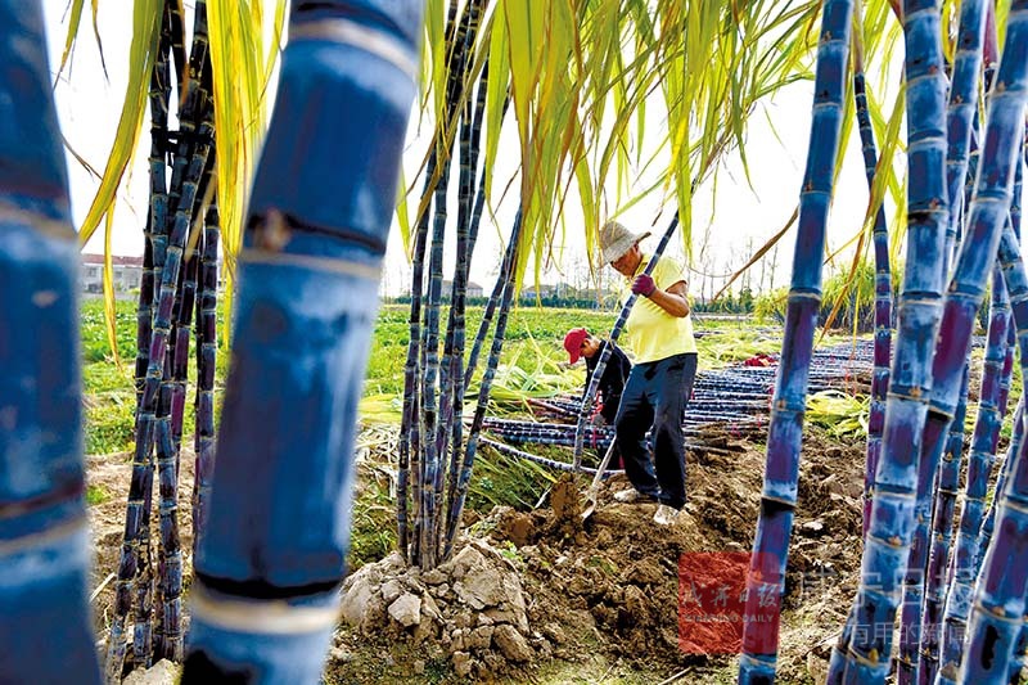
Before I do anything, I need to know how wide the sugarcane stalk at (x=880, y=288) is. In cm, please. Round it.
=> 3
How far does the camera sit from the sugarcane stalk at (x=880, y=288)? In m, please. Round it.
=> 2.97
